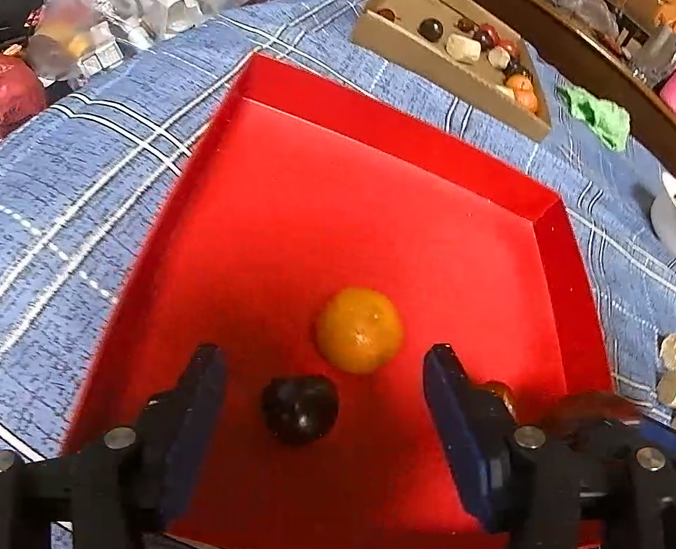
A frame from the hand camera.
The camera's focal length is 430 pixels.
The depth at pixel (31, 129) is 0.169 metres.
Comparing how far pixel (15, 108) and pixel (589, 354) are from the camera, the farther is pixel (15, 108).
Of pixel (294, 131) and pixel (497, 512), the one sitting further away is pixel (294, 131).
Pixel (479, 145) has a depth from the camera of 0.343 metres.
Relative to the camera, pixel (396, 155) sits at a depth of 0.267 metres.
Pixel (396, 155) lies at a distance from pixel (31, 129) of about 0.217 metres.
